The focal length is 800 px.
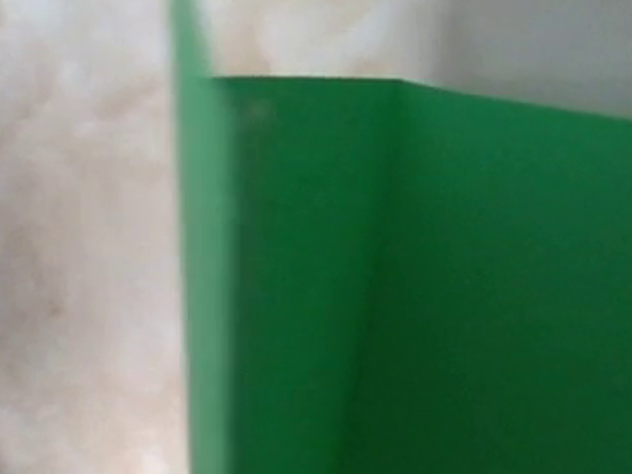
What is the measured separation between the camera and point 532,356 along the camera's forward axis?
83 millimetres

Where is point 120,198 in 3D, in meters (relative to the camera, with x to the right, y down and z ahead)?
(-0.037, -0.007, 0.147)

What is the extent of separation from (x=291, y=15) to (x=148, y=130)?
0.040 meters

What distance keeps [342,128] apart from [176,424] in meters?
0.077

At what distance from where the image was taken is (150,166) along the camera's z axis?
0.137 m

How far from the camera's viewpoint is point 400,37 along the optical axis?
0.095 m

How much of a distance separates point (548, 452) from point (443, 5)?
4.8 cm

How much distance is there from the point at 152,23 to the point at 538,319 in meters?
0.082

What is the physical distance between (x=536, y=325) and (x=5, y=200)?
146 mm

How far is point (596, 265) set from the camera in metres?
0.078

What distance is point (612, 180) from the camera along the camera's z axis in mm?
77

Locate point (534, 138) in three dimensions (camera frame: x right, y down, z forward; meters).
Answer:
(0.021, -0.009, 0.082)

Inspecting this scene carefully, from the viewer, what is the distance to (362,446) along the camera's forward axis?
3.96 inches

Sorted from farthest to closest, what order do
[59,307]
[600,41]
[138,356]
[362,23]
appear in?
[59,307]
[138,356]
[362,23]
[600,41]

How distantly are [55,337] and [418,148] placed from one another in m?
0.117

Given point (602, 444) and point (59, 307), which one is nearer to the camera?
point (602, 444)

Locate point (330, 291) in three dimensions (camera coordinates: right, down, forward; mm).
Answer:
(1, 6, 92)

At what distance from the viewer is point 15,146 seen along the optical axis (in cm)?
18.0

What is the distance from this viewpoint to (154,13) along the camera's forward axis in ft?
0.429

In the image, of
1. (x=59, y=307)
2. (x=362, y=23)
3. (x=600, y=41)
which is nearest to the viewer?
(x=600, y=41)

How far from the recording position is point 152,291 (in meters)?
0.142

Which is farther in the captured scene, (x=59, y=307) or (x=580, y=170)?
(x=59, y=307)
